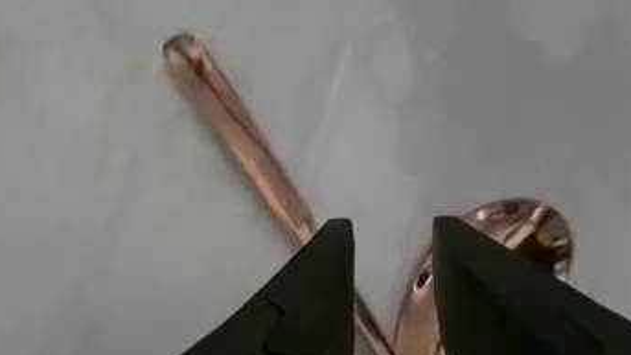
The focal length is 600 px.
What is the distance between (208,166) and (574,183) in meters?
0.113

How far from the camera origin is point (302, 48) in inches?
7.50

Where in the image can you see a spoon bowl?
[517, 241]

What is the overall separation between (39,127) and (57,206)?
25mm

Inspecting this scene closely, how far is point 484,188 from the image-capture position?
0.181 meters

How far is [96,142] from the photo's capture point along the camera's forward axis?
174mm

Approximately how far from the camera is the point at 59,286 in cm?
16.1

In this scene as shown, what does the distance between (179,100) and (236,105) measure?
0.017 m

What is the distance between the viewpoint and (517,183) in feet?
0.597

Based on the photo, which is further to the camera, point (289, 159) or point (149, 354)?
point (289, 159)

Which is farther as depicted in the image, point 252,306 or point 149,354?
point 149,354

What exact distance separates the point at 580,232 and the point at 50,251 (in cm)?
15.3

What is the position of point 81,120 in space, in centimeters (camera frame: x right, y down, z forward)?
(-6.9, -1.7, 17.6)

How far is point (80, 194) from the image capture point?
0.555 ft

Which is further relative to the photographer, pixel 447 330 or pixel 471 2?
pixel 471 2

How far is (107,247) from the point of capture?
165mm

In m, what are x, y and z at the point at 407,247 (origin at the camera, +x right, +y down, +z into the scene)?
(0.027, 0.020, 0.173)

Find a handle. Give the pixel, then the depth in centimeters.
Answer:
[238,127], 17.9 centimeters

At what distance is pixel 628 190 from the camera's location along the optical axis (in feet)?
0.606
